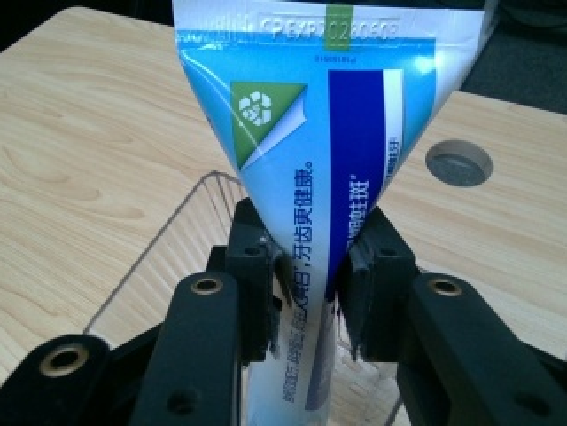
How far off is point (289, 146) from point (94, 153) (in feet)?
1.100

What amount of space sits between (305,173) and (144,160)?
30.1cm

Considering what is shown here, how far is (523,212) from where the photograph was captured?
0.278 m

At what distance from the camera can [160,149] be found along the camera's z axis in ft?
1.144

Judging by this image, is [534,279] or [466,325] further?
[534,279]

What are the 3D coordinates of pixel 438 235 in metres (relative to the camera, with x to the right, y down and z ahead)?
(0.109, 0.016, 0.274)

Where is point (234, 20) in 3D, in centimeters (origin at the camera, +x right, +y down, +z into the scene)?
(-0.9, -3.4, 6.8)

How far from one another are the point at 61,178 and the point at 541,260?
385 millimetres

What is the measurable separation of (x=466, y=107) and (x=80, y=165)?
0.351 m

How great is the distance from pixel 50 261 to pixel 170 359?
0.288 m

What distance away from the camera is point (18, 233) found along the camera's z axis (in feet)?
1.016

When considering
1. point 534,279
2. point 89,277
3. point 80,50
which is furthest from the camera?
point 80,50

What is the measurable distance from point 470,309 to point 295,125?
0.147 ft

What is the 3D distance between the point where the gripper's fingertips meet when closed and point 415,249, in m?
0.179

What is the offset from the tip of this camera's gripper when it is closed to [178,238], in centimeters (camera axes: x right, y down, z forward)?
(-5.2, 0.5, 5.6)

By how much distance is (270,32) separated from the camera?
0.069 m

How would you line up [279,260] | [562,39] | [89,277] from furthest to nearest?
1. [562,39]
2. [89,277]
3. [279,260]

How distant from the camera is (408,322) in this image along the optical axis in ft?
0.244

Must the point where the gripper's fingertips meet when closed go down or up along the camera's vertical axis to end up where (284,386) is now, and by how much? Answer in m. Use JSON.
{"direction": "down", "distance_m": 0.035}

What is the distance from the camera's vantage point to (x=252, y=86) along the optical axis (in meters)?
0.070

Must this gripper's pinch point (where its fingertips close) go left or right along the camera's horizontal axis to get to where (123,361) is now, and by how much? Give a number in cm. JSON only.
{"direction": "left", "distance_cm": 3.3}

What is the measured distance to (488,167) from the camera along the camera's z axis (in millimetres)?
302

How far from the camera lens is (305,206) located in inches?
3.04

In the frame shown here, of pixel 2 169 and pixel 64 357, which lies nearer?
pixel 64 357

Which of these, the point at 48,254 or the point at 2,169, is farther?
the point at 2,169

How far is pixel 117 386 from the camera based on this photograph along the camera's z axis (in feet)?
0.205

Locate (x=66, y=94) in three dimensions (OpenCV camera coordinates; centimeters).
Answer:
(-23.7, -12.9, 41.1)
